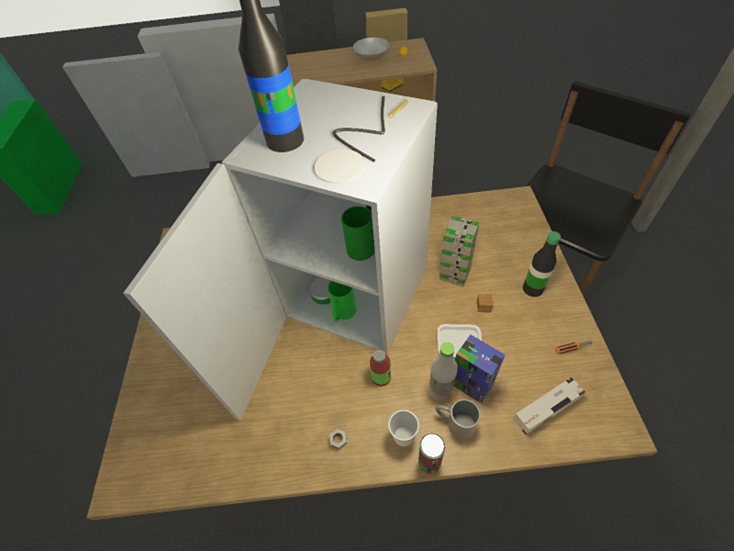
Query: How much further from the camera does the surface at (520, 171) appear to be than the mug at (360, 236)? Answer in feet.
Result: ~5.6 ft
Query: Figure out whether the can at (319, 291) or the box at (548, 405) is nearer the camera.
Result: the box
Query: Checking: how far is the surface at (322, 312) from my camera right now? Answer in feet.
Result: ~4.2 ft
Query: How far does the camera sit from the surface at (653, 500)? Answer in feet.
Result: ~5.1 ft
